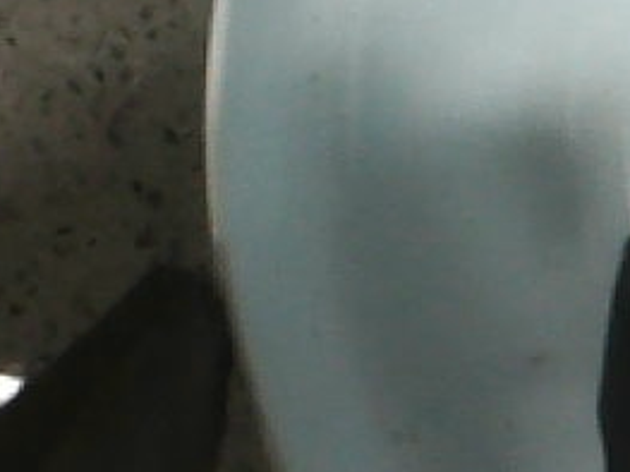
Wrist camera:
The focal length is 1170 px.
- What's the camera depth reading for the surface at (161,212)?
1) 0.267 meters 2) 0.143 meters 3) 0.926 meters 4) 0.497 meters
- 2
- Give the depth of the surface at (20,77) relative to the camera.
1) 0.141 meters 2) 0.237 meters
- 1
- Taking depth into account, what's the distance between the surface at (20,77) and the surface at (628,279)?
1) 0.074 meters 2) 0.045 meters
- 1
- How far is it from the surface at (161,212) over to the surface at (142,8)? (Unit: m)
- 0.024 meters
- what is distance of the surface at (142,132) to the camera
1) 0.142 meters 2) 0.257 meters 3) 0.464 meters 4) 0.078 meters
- 1
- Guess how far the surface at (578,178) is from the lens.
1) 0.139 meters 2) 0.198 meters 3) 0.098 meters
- 1
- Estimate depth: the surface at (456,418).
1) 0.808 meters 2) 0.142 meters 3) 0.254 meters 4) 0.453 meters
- 2
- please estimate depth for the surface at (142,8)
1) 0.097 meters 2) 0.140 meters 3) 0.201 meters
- 2
